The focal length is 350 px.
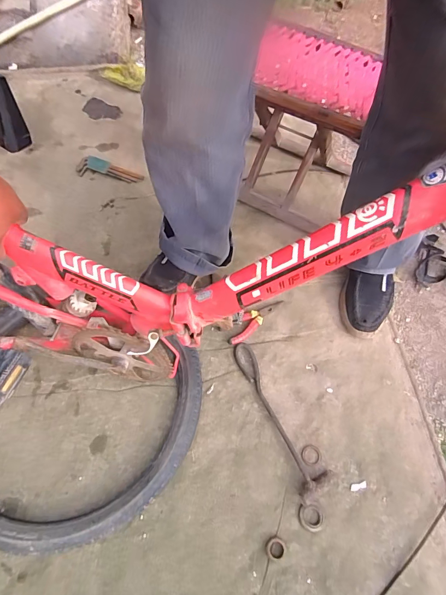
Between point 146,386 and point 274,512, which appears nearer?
point 274,512

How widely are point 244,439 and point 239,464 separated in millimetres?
40

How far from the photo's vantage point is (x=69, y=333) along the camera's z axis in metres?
0.622

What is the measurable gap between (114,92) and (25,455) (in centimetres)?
99.1

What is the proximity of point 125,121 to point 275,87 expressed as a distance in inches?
20.44

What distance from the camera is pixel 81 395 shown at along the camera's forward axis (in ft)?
2.203

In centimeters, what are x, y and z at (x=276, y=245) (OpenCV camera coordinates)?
(12.7, -12.3, 84.6)

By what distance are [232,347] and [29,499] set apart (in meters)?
0.433

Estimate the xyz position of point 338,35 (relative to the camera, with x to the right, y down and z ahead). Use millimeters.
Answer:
(420, -952, 1288)

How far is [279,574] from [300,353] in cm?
36.6

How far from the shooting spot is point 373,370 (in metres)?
0.713

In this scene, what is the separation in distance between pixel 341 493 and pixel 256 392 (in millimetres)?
218

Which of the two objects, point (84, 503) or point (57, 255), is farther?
point (84, 503)

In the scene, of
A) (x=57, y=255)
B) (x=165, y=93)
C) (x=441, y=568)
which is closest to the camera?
(x=165, y=93)

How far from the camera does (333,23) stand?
1.302m

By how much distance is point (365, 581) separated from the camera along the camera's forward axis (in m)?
0.545

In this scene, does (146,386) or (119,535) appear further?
(146,386)

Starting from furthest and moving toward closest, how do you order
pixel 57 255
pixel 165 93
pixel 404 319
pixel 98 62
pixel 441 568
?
pixel 98 62 > pixel 404 319 > pixel 441 568 > pixel 57 255 > pixel 165 93

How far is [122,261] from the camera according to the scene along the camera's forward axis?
2.649 feet

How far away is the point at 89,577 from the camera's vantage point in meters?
0.549

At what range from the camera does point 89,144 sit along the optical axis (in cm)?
98.1

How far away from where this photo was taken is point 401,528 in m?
0.580

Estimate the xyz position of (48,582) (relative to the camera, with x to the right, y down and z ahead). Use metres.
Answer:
(-0.266, 0.434, 0.541)
